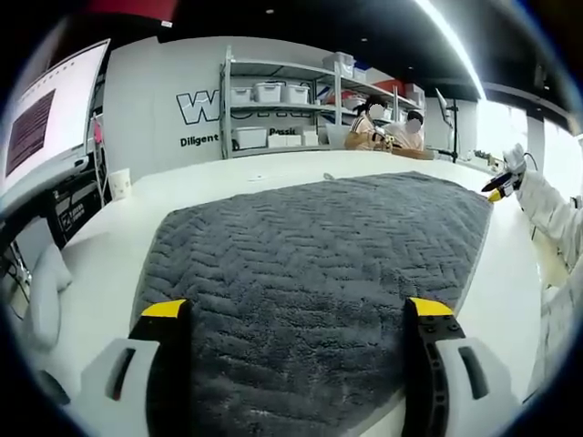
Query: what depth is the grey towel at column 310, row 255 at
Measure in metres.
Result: ~0.169 metres
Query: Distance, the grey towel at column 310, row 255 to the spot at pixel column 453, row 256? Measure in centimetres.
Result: ~15.2 centimetres
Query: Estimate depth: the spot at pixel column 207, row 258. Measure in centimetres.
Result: ~16.3 centimetres
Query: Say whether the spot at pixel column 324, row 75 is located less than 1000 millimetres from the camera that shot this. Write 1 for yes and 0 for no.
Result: 0
